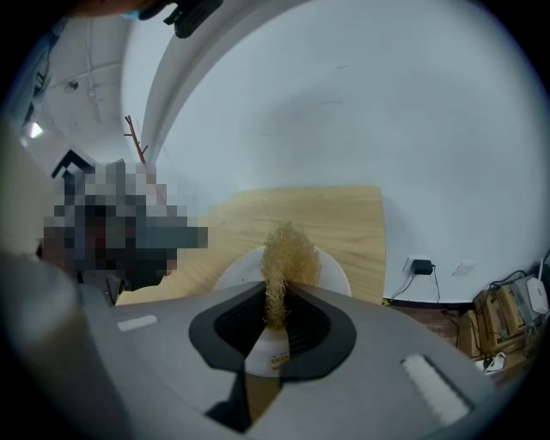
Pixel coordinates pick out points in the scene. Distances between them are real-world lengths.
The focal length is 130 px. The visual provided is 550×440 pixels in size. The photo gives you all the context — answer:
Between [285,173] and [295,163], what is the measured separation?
5.1cm

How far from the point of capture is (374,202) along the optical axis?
23.1 cm

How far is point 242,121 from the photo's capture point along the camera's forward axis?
40.9 cm

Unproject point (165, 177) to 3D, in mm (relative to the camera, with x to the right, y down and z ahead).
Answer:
(-1405, -525, 1314)

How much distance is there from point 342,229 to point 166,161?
1.604 m

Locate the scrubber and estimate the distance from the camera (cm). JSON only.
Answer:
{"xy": [288, 252], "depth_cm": 11.1}

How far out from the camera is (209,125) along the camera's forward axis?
0.499 m

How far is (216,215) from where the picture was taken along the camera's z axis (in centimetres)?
41.9

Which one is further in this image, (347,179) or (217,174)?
(217,174)

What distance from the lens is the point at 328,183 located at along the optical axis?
1.221 ft

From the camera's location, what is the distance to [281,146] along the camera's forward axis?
0.393 metres

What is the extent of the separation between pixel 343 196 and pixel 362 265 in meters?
0.202

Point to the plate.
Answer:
[331, 274]

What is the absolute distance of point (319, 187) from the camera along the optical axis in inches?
14.90

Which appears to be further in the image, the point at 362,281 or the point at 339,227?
the point at 339,227

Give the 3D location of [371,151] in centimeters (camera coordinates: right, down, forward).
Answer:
(24.0, -16.9, 26.1)

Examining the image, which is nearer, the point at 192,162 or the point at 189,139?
the point at 189,139

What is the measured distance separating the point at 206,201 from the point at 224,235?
0.768 m

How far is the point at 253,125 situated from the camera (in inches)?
15.75
